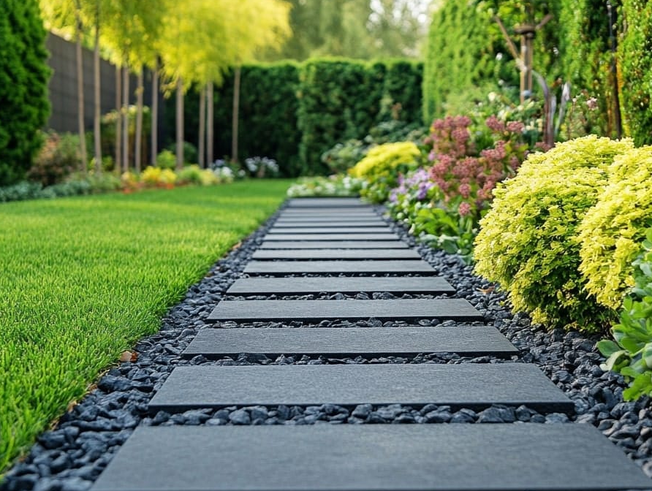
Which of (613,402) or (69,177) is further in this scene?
(69,177)

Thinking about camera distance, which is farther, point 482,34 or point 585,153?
point 482,34

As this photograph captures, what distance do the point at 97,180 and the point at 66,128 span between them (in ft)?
9.02

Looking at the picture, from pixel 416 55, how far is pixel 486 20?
1989cm

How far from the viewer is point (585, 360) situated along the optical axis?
2523mm

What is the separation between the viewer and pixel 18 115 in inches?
365

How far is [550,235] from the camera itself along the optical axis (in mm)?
2927

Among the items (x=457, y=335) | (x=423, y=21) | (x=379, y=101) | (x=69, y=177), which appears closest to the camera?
(x=457, y=335)

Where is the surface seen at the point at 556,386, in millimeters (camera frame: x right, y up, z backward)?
(655, -402, -2216)

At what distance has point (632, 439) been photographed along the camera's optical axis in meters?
1.87

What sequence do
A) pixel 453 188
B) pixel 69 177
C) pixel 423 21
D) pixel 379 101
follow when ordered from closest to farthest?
1. pixel 453 188
2. pixel 69 177
3. pixel 379 101
4. pixel 423 21

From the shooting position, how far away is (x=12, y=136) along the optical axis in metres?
9.32

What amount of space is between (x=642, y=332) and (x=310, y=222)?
5.35 m

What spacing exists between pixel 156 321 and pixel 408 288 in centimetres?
131

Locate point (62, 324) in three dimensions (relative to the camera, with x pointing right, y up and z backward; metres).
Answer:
(-0.92, -0.28, -2.74)

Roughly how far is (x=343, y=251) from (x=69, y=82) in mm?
9655

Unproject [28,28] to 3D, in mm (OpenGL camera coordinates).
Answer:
(-3599, 2628, -9442)

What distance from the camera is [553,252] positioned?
2862 mm

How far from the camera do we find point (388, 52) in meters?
26.2

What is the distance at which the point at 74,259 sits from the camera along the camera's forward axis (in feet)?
14.3

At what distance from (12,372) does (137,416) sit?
1.37 ft

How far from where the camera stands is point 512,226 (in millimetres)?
3114

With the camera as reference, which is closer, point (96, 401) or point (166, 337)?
point (96, 401)
